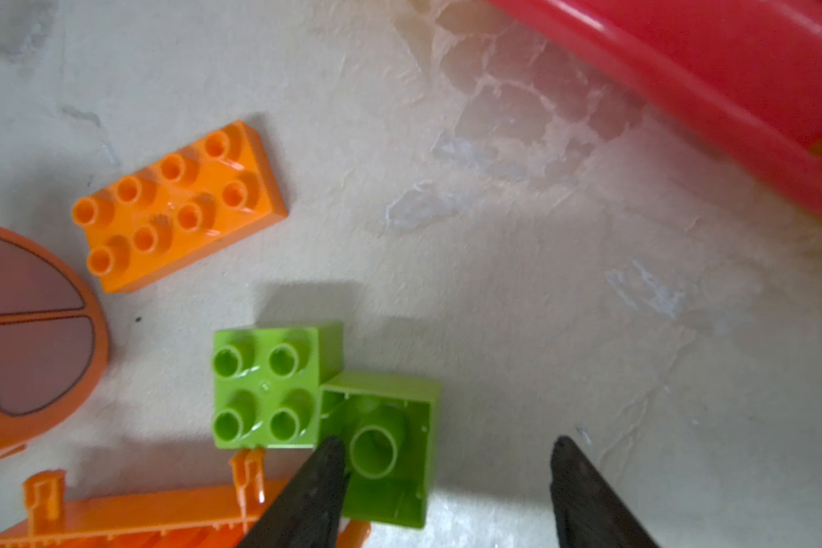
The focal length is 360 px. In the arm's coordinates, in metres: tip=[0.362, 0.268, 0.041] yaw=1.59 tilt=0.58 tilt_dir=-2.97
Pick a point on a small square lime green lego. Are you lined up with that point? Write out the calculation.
Small square lime green lego: at (271, 365)
Going straight down, the gripper lands at: (451, 437)
Gap right in the image: about -0.049 m
Gap up in the image: about 0.024 m
Image right, in the arm's axes = (cos(yaw), sin(yaw)) = (cos(1.59), sin(1.59)) = (-0.019, 1.000)
Image up, in the arm's axes = (-sin(yaw), cos(yaw)) = (-1.000, -0.019)
Move = gap right * image right + gap up * image up = -0.049 * (-0.019, 1.000) + 0.024 * (-1.000, -0.019) = (-0.023, -0.049) m
New position = tip + move = (0.362, 0.268) + (-0.023, -0.049) = (0.339, 0.219) m
Distance to move = sqrt((-0.023)^2 + (-0.049)^2) = 0.054 m
Lined up (within 0.02 m)? 0.054 >= 0.02, so no
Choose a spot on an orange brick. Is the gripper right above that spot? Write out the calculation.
Orange brick: at (196, 201)
Going straight down, the gripper lands at: (451, 437)
Gap right in the image: about -0.082 m
Gap up in the image: about 0.071 m
Image right, in the arm's axes = (cos(yaw), sin(yaw)) = (cos(1.59), sin(1.59)) = (-0.019, 1.000)
Image up, in the arm's axes = (-sin(yaw), cos(yaw)) = (-1.000, -0.019)
Move = gap right * image right + gap up * image up = -0.082 * (-0.019, 1.000) + 0.071 * (-1.000, -0.019) = (-0.069, -0.083) m
New position = tip + move = (0.362, 0.268) + (-0.069, -0.083) = (0.293, 0.185) m
Distance to move = sqrt((-0.069)^2 + (-0.083)^2) = 0.108 m
Lined up (within 0.02 m)? 0.108 >= 0.02, so no
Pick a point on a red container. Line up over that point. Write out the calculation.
Red container: at (799, 50)
Going straight down, the gripper lands at: (451, 437)
Gap right in the image: about 0.076 m
Gap up in the image: about 0.088 m
Image right, in the arm's axes = (cos(yaw), sin(yaw)) = (cos(1.59), sin(1.59)) = (-0.019, 1.000)
Image up, in the arm's axes = (-sin(yaw), cos(yaw)) = (-1.000, -0.019)
Move = gap right * image right + gap up * image up = 0.076 * (-0.019, 1.000) + 0.088 * (-1.000, -0.019) = (-0.089, 0.074) m
New position = tip + move = (0.362, 0.268) + (-0.089, 0.074) = (0.273, 0.342) m
Distance to move = sqrt((-0.089)^2 + 0.074^2) = 0.116 m
Lined up to begin with (within 0.02 m)? 0.116 >= 0.02, so no
